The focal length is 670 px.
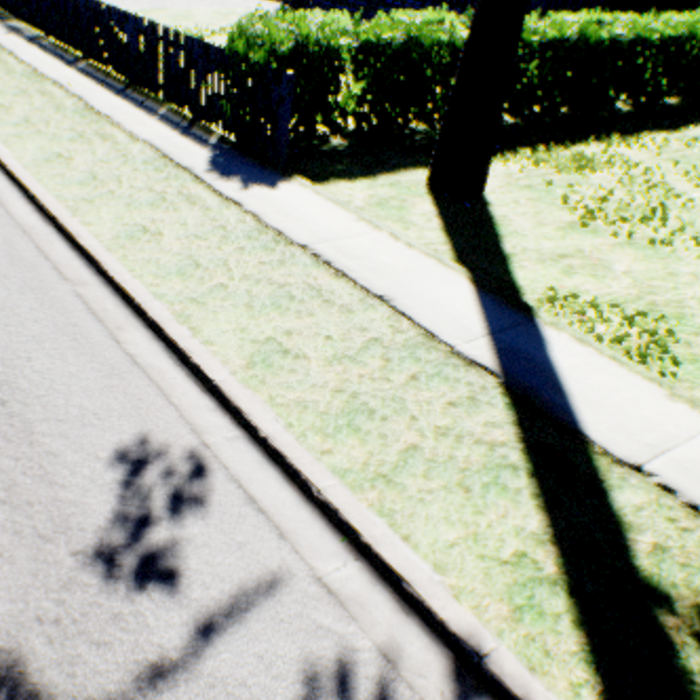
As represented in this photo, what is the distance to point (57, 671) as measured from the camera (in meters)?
3.09

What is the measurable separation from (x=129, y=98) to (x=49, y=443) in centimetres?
923

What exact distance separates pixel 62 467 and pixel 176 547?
102 cm

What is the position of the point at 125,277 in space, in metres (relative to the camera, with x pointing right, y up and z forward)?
(-2.17, 0.69, 6.26)

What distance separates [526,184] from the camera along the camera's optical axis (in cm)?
1074

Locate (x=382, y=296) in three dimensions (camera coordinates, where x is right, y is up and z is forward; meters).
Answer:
(0.29, 0.52, 6.72)

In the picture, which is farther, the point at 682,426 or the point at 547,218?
the point at 547,218

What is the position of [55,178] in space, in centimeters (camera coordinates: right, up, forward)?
(-371, 215, 813)

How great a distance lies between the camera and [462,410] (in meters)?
5.30

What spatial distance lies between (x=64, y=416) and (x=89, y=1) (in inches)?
476

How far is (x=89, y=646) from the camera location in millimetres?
3231

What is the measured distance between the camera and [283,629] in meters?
3.54

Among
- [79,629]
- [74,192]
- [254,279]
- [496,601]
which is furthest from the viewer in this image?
[74,192]

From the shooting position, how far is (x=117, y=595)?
350cm

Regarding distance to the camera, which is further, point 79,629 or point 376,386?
point 376,386

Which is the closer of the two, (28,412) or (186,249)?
(28,412)

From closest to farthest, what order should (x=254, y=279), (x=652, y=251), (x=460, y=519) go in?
(x=460, y=519), (x=254, y=279), (x=652, y=251)

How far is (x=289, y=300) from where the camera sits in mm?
6360

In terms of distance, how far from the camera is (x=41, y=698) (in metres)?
2.96

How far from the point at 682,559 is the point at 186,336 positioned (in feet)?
12.6

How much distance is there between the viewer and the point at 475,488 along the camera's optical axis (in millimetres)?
4578

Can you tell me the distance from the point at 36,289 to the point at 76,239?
991 mm

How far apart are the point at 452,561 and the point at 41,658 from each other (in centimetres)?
230
